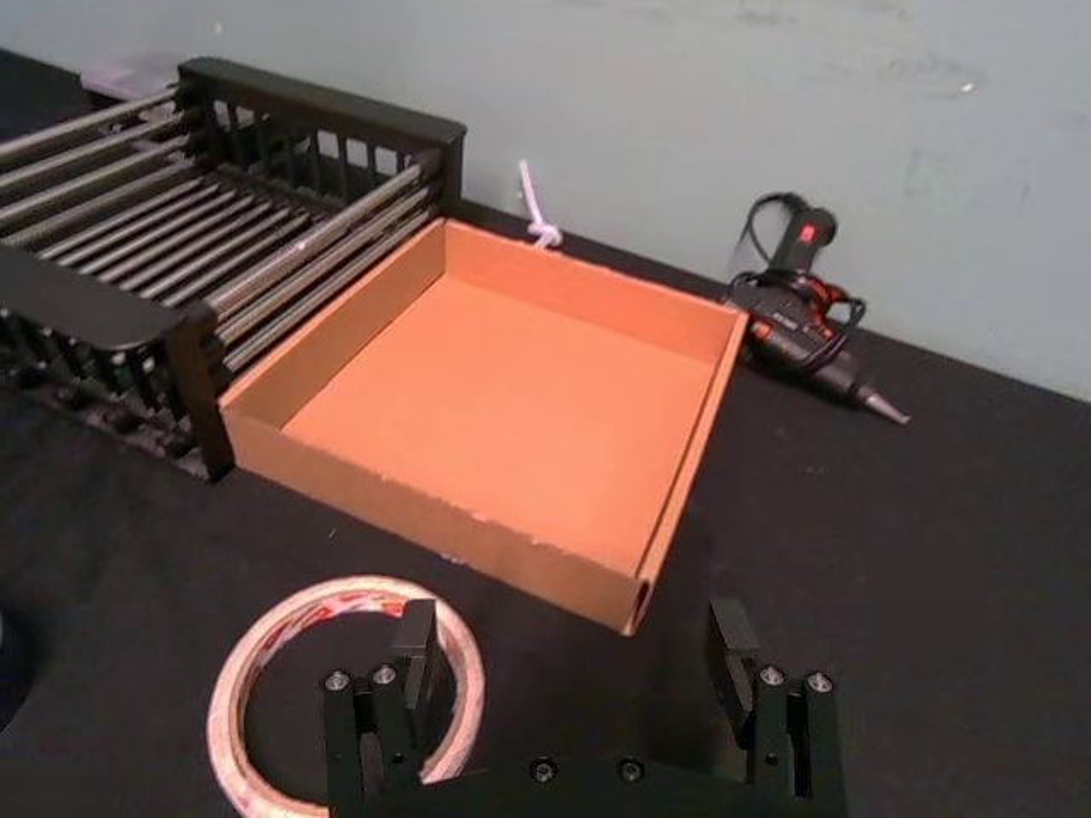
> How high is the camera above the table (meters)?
Approx. 0.24 meters.
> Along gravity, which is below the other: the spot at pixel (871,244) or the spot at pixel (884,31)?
The spot at pixel (871,244).
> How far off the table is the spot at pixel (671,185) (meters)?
Approx. 0.05 meters.
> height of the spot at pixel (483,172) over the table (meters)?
Approx. 0.02 meters.
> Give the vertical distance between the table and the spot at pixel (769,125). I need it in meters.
Approx. 0.11 meters.
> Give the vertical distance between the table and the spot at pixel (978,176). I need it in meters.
Approx. 0.11 meters.
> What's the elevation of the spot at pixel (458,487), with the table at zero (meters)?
Approx. 0.00 meters.
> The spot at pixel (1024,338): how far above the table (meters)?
Approx. 0.02 meters.
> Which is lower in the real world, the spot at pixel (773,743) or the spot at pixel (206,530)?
The spot at pixel (206,530).
